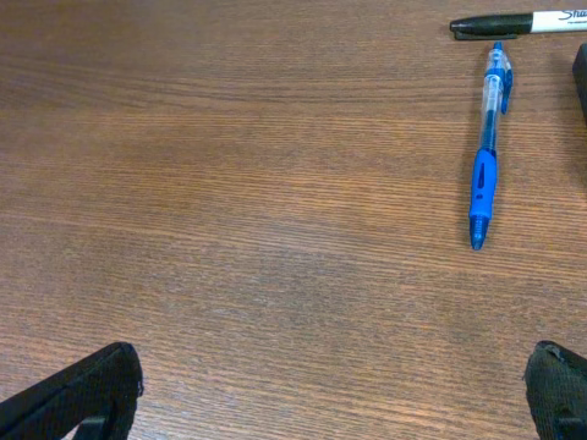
**Find: distance between gripper tips and the blue pen @ [499, 80]. Measure in millimetres.**
About 205 millimetres.

**What is the depth value of the marker @ [488, 26]? Measure in millimetres.**
About 257 millimetres.

**to point at the marker @ [488, 26] how must the gripper move in left right and up down
Measure in millimetres.**
98 millimetres to the right, 73 millimetres up.

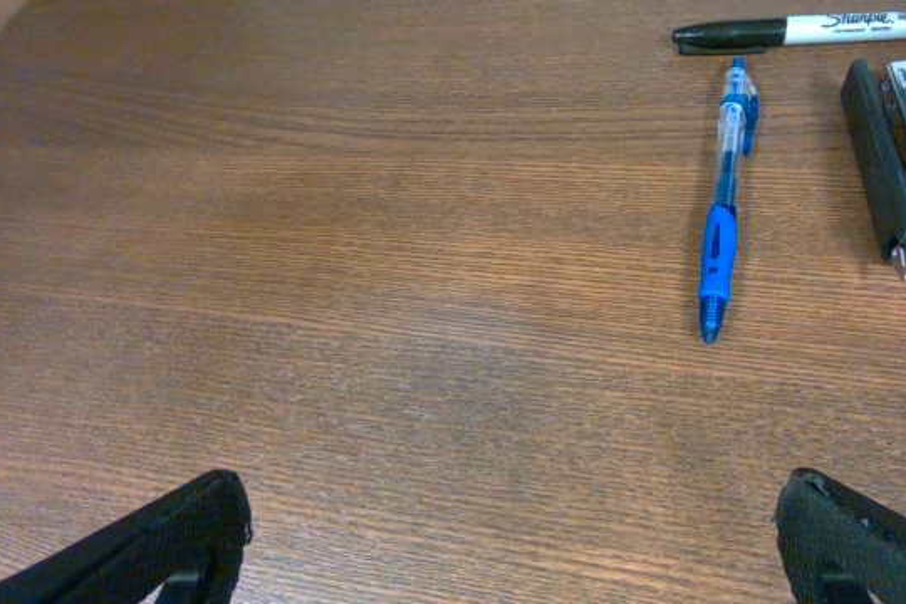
**Find: distance between gripper tips and the blue pen @ [740, 108]. Measure in millimetres.**
About 206 millimetres.

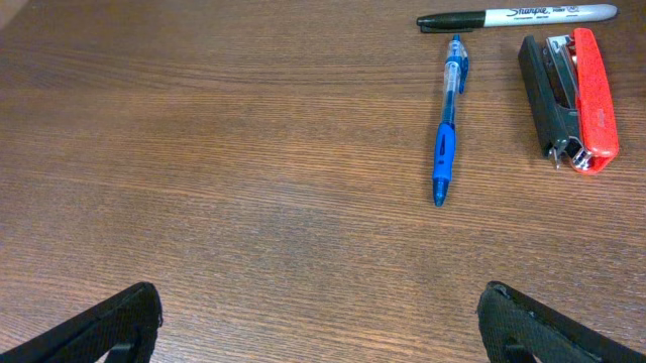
**Find: distance between gripper tips and the orange-black stapler @ [561, 66]. Measure in millimetres.**
About 216 millimetres.

